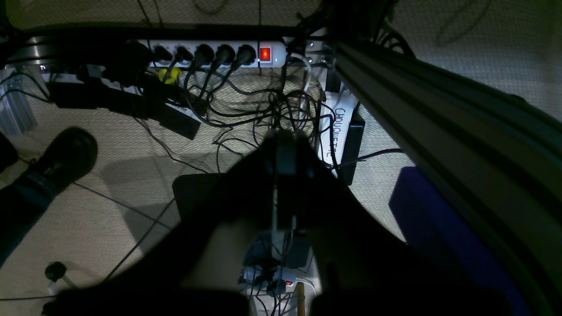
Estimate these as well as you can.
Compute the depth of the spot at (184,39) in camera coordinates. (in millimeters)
roughly 528 mm
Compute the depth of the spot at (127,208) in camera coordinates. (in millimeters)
roughly 777 mm
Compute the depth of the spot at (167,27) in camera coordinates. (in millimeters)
roughly 536 mm
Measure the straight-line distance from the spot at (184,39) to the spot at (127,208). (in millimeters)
roughly 572 mm
